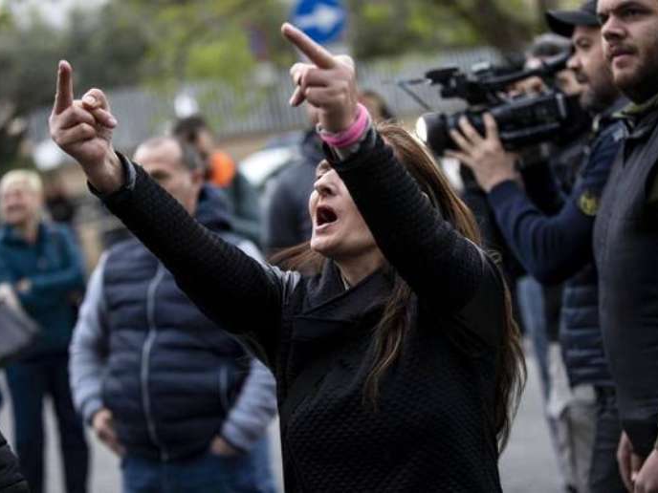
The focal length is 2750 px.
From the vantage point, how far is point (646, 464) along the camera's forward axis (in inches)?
259

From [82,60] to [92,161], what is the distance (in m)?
52.5

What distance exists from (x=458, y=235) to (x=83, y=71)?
5248cm

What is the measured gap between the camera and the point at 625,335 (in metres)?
7.22

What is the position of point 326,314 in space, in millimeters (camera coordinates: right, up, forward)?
(-5, -147, 5919)

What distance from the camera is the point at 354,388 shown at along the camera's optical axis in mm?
5773

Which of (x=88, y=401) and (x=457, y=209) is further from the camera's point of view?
(x=88, y=401)

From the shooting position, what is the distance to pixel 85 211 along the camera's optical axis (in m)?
44.1

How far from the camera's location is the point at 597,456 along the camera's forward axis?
8458 mm

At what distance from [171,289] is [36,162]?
43253 millimetres

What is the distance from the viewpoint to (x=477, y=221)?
6678 millimetres

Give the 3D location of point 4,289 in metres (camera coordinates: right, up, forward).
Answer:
(-1.75, -0.23, 14.86)

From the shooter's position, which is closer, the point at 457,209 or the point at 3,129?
the point at 457,209

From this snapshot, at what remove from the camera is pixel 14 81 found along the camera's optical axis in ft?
184

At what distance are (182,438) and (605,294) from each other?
9.01 ft

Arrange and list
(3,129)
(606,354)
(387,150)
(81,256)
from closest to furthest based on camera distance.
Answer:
1. (387,150)
2. (606,354)
3. (81,256)
4. (3,129)

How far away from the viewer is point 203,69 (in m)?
31.3

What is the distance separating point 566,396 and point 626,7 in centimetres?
308

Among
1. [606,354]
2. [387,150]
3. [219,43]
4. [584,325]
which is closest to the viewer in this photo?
[387,150]

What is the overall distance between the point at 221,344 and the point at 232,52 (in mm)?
21713

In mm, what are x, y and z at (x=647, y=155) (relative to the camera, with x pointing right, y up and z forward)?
(817, 235, 7075)

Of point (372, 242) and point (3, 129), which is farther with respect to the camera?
point (3, 129)

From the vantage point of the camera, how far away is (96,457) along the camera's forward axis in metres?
18.2
